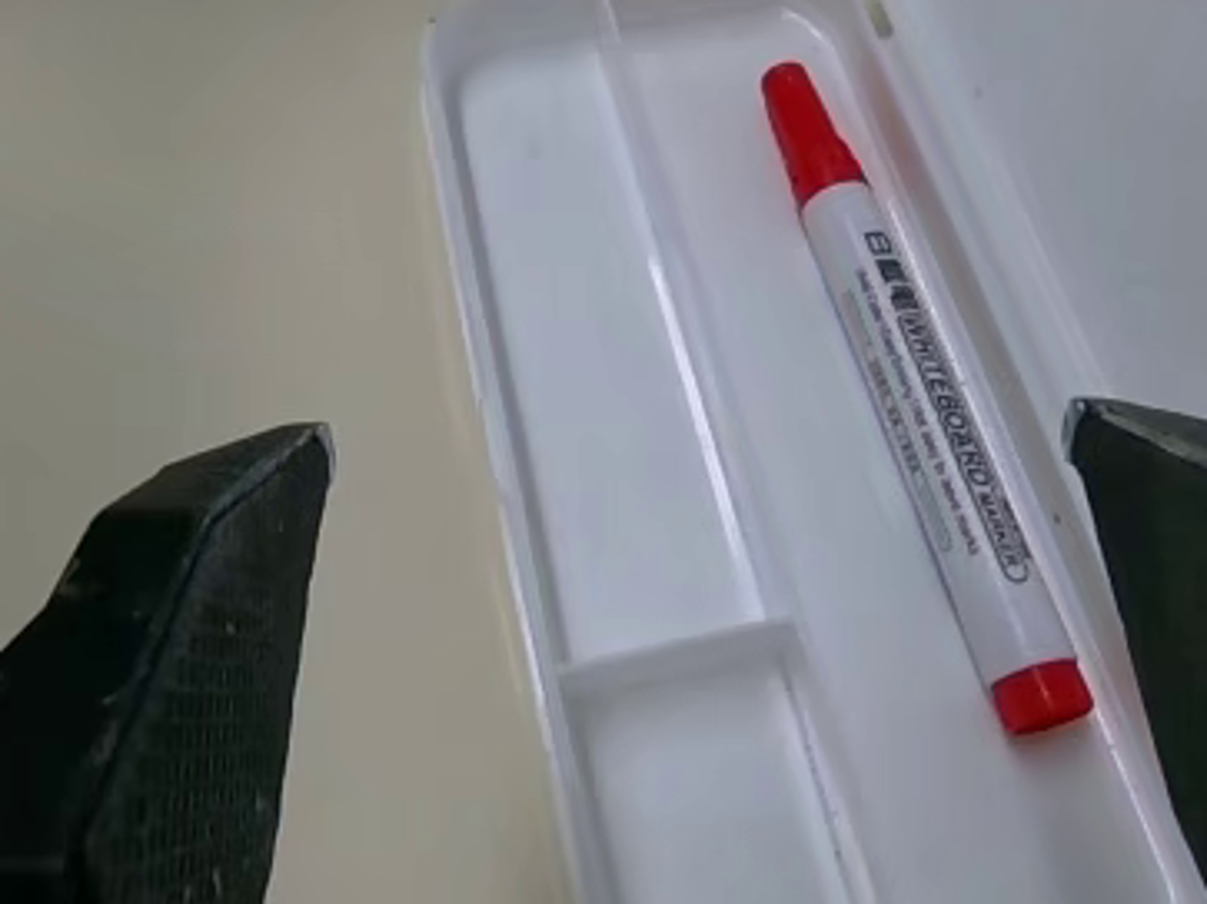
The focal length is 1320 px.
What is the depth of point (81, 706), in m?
0.06
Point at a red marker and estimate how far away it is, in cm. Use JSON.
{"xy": [1012, 626], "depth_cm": 19.9}
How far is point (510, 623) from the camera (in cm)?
21.1
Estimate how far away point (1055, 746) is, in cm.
19.9
